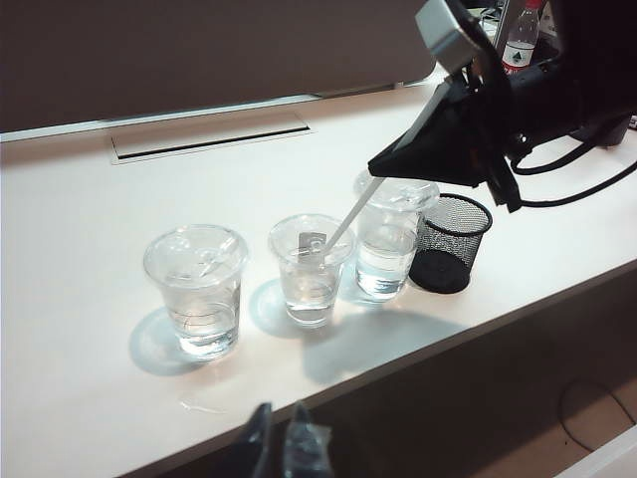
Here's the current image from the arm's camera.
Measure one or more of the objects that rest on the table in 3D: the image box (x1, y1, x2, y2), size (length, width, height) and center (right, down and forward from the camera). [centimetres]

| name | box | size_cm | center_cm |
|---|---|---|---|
| clear plastic cup | [143, 225, 248, 360] | [8.7, 7.9, 12.7] | [-11.8, 6.4, 46.9] |
| clear plastic cup | [269, 214, 355, 328] | [8.9, 7.2, 11.1] | [-0.8, 4.2, 51.8] |

